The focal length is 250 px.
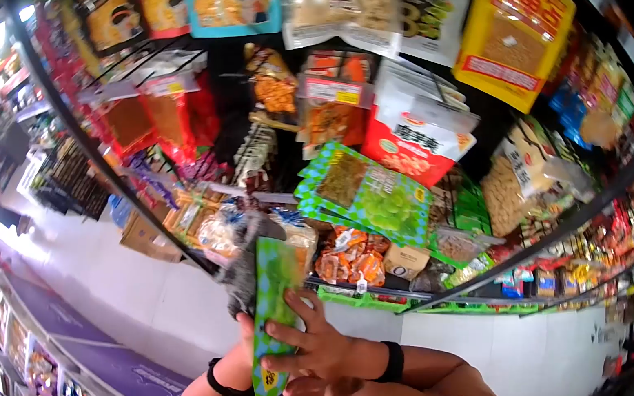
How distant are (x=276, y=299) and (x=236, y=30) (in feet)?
1.223

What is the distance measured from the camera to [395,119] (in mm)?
408

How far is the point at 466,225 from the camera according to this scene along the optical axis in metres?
0.620

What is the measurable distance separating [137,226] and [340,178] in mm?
1455

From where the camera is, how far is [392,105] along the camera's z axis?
39.4cm

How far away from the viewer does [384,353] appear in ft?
0.991

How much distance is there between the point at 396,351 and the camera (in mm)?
318

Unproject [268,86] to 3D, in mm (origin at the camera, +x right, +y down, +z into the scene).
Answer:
(-102, -248, 511)

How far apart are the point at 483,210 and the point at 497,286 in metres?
0.680

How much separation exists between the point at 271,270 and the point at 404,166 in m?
0.383

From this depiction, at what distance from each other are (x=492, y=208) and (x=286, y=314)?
0.546m

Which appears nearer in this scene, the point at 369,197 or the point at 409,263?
the point at 369,197

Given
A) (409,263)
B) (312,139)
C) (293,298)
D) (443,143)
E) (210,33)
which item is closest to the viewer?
(293,298)

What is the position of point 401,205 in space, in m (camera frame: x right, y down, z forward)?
(0.164, 0.013, 0.466)

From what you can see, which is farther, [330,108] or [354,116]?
[354,116]

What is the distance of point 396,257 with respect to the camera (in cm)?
93.5

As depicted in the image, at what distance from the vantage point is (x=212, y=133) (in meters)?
0.616

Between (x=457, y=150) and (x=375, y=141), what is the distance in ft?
0.579

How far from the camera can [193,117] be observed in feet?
1.773

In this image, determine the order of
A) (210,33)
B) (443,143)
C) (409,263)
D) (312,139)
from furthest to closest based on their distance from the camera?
(409,263)
(312,139)
(443,143)
(210,33)

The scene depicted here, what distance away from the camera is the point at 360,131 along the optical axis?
0.592 metres

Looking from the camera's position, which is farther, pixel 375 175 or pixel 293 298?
pixel 375 175

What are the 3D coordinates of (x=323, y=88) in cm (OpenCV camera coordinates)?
(1.0, -14.3, 30.6)
